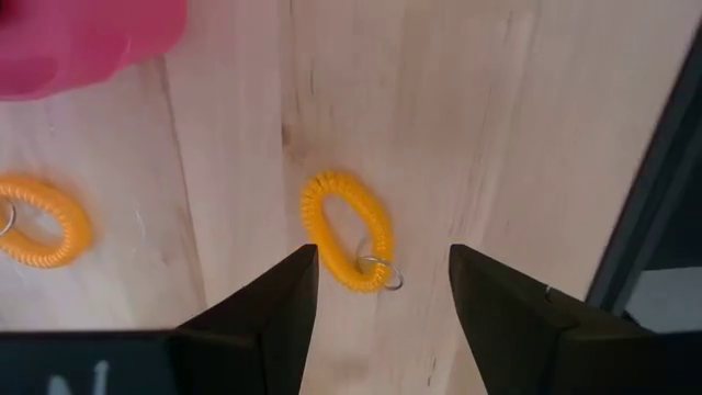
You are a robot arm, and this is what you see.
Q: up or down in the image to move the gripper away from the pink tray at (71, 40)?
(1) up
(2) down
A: (2) down
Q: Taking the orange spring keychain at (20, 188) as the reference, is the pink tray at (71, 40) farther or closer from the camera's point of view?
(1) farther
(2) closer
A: (2) closer
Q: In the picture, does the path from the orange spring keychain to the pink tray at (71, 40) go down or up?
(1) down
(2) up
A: (2) up
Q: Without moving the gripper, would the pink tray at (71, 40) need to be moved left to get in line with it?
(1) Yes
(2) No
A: (2) No
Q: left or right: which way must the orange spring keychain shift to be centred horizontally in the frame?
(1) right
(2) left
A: (1) right
